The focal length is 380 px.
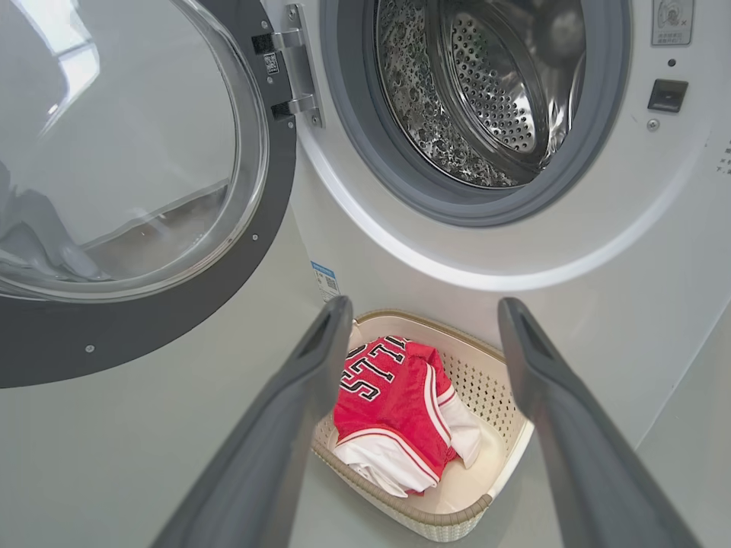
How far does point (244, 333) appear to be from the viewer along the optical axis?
0.775 meters

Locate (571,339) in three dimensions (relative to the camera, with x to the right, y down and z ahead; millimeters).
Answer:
(225, 72, 389)

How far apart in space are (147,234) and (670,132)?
46.9cm

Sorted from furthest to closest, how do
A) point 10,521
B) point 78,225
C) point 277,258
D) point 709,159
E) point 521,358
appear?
point 277,258
point 10,521
point 78,225
point 709,159
point 521,358

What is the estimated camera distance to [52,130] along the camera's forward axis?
0.326 m

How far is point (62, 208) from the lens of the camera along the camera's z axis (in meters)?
0.345

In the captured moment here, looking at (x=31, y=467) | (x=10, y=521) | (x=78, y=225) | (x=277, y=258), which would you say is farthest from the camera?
(x=277, y=258)

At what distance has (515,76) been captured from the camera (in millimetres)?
621

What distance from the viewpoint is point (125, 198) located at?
37.6cm

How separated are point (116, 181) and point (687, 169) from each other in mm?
477

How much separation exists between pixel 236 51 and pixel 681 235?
17.80 inches

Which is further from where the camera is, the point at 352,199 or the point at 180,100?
the point at 352,199

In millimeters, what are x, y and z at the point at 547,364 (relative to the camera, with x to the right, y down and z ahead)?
(38, 19, 75)

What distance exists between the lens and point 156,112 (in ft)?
1.225

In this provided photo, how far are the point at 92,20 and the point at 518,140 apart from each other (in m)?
0.631

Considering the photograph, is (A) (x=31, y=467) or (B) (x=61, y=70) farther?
(A) (x=31, y=467)

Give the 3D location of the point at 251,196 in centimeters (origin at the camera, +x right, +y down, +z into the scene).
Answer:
(-13.6, -9.3, 46.6)

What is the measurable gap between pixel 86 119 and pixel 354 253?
1.137 feet

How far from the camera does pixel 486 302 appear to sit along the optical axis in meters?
0.445

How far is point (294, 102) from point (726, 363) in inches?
30.89

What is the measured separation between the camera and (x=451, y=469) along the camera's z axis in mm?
484

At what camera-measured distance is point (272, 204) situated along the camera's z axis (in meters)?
0.491

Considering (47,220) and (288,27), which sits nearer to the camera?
(47,220)
